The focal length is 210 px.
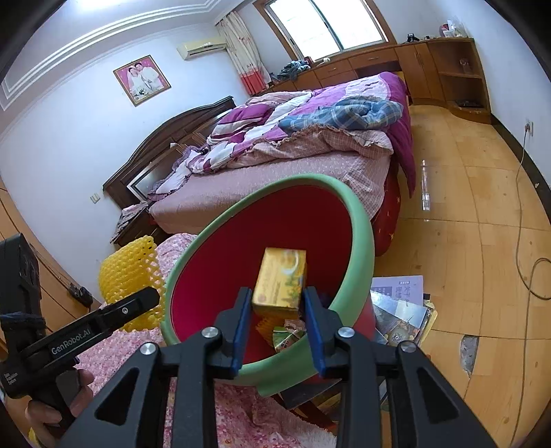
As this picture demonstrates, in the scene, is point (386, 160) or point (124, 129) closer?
point (386, 160)

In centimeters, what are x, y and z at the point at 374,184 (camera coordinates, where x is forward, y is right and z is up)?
(49.6, 25.5, 14.2)

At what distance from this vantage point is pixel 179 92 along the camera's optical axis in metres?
2.017

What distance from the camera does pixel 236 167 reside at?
3.343 ft

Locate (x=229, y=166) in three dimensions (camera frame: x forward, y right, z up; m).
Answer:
(1.072, -0.251, 0.393)

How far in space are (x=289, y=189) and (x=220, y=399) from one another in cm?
25.4

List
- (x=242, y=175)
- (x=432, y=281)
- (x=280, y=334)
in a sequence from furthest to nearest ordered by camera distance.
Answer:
(x=242, y=175) → (x=432, y=281) → (x=280, y=334)

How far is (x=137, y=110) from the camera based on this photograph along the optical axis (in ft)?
5.553

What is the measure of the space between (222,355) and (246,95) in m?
3.631

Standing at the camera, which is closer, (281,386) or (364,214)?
(281,386)

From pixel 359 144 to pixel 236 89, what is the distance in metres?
3.125

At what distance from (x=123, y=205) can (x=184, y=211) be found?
1.223 m

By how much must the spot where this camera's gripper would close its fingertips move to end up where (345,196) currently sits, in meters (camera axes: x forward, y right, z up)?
(0.049, 0.060, 0.074)

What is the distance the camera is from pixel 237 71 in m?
2.569

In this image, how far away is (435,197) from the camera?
0.825 meters

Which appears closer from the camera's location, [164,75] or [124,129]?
[124,129]

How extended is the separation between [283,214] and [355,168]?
0.291m

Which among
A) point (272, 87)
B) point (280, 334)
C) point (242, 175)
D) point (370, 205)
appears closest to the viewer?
point (280, 334)

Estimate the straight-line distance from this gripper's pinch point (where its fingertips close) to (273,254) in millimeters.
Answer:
27

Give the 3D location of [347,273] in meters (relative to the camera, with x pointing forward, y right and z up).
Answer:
(0.136, 0.048, -0.023)

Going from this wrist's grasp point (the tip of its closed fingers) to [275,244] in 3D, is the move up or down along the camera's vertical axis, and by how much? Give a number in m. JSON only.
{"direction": "up", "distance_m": 0.029}

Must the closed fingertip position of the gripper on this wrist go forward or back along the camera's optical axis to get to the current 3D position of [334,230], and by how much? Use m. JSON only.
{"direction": "forward", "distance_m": 0.127}

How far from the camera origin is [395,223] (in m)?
0.671

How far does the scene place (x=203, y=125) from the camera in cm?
230.6

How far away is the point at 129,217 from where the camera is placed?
1605mm

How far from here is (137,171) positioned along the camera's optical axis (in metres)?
1.796

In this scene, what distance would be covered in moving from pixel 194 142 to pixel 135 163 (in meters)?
0.749
